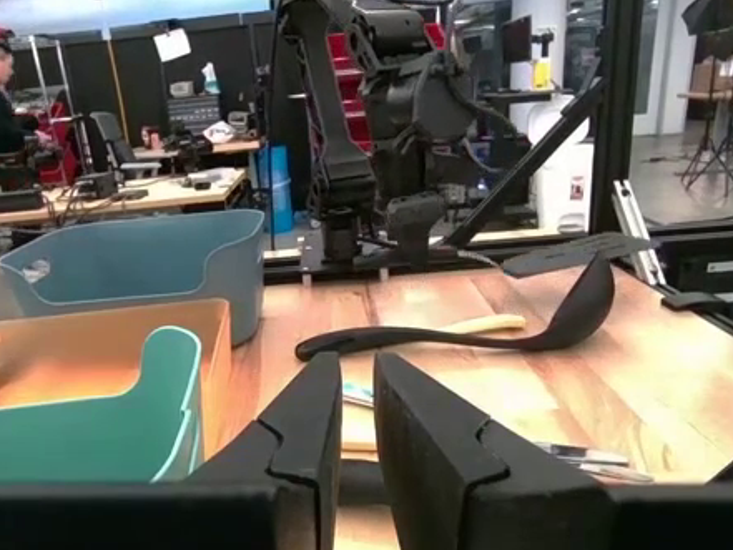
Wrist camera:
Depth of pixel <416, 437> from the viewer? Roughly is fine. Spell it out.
eight centimetres
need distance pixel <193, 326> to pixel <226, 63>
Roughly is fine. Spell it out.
four hundred ninety-six centimetres
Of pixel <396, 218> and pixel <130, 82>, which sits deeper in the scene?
pixel <130, 82>
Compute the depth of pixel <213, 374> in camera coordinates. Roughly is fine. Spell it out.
thirty-nine centimetres
